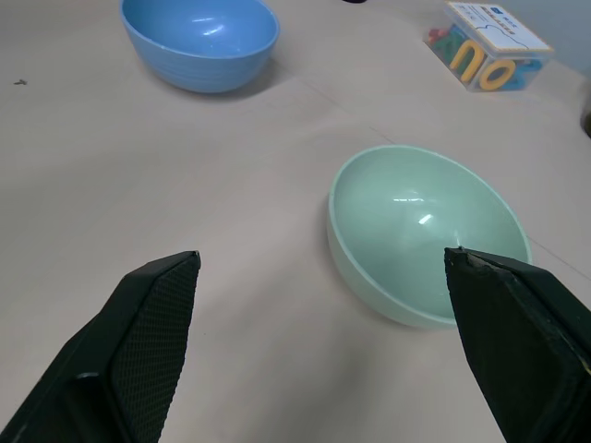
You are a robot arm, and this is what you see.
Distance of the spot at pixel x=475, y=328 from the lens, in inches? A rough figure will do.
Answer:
Close to 3 in.
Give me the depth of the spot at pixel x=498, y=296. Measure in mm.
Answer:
Estimated at 74 mm.
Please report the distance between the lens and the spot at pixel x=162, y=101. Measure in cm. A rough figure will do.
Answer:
Approximately 32 cm.
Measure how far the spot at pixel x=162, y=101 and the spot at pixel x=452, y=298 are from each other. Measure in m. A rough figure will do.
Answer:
roughly 0.30 m
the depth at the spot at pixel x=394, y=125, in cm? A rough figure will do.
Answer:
Around 38 cm.
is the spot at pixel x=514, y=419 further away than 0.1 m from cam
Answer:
no
